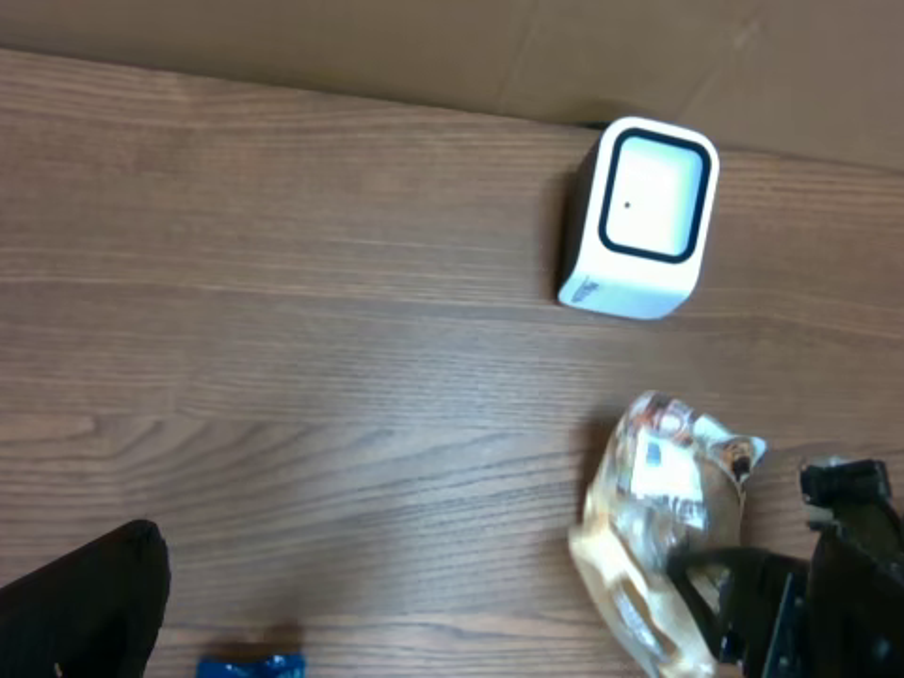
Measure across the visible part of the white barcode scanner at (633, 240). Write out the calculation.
Real size ~ 13.8 cm
Edge pixels: (619, 316), (657, 124)
Size in pixels = sqrt((657 - 619)**2 + (316 - 124)**2) = 196 px
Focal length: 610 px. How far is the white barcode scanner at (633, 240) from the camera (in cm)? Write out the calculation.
Distance from the camera = focal length * real size / size in pixels = 610 * 13.8 / 196 = 42.9 cm
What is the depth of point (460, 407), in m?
0.433
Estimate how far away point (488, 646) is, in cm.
39.9
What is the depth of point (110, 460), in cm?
37.8
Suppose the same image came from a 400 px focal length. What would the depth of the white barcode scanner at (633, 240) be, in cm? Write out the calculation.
Distance from the camera = focal length * real size / size in pixels = 400 * 13.8 / 196 = 28.2 cm
